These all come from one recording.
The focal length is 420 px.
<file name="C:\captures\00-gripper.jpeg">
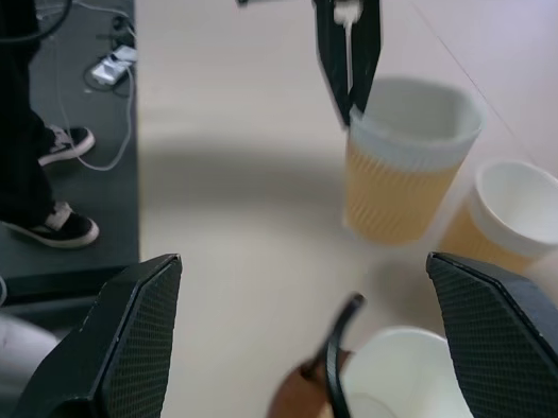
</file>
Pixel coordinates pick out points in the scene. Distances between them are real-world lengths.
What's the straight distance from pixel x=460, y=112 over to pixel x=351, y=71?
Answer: 0.078 m
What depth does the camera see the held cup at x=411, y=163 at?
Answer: 0.225 m
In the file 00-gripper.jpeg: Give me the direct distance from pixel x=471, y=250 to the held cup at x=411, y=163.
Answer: 0.115 m
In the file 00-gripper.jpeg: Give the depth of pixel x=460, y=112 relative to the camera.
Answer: 0.252 m
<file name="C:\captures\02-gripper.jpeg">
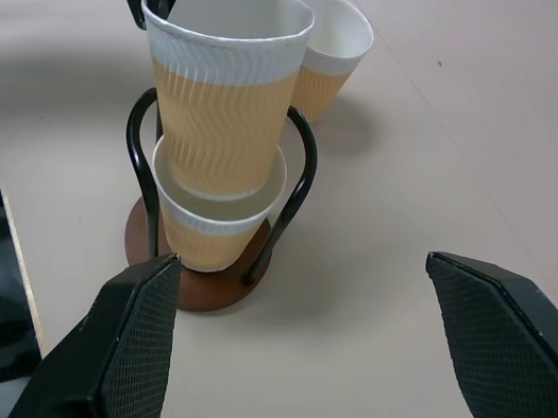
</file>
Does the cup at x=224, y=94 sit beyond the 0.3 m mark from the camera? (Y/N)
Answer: N
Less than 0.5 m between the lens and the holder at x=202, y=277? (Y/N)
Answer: Y
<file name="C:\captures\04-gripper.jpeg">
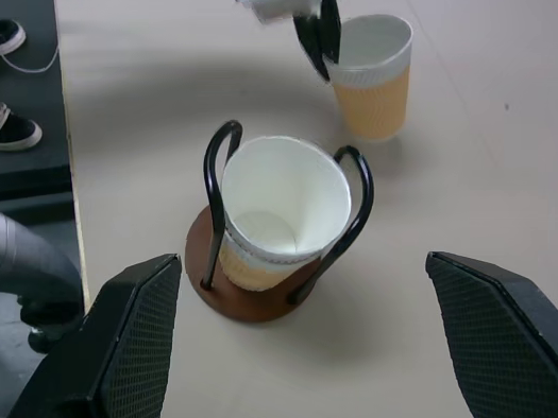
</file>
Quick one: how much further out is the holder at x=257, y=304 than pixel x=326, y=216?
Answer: 0.040 m
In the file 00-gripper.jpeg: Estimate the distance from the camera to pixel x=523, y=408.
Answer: 0.068 m
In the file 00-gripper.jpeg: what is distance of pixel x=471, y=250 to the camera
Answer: 0.303 m
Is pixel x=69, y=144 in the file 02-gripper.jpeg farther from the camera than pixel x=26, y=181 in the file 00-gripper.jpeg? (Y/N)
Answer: N
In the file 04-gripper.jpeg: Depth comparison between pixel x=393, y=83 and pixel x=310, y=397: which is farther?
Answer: pixel x=393, y=83
